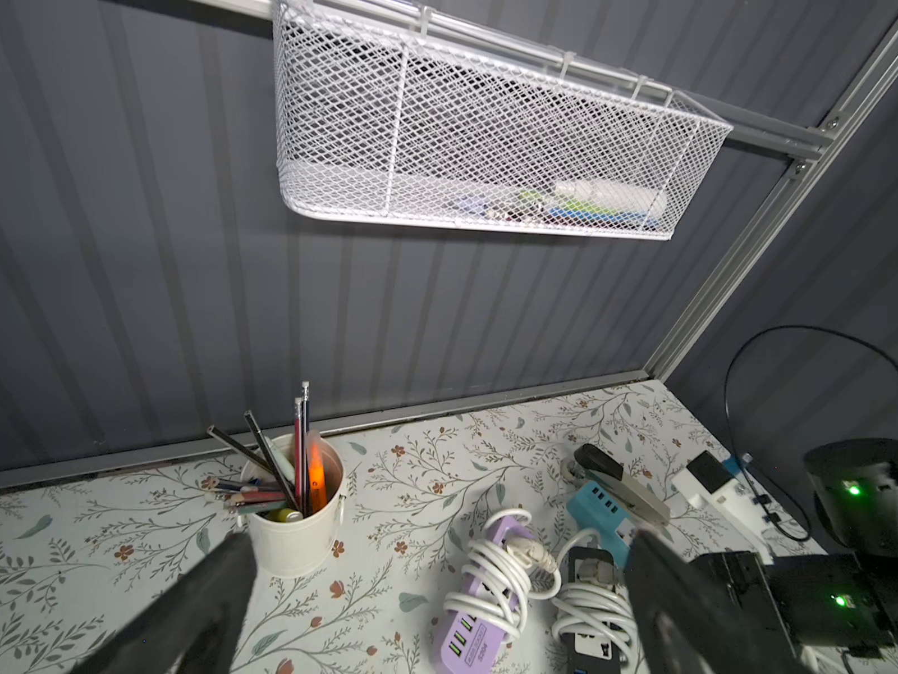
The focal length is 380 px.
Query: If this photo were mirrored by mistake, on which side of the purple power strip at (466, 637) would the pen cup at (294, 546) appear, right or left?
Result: right
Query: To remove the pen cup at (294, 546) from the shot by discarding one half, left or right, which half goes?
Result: left
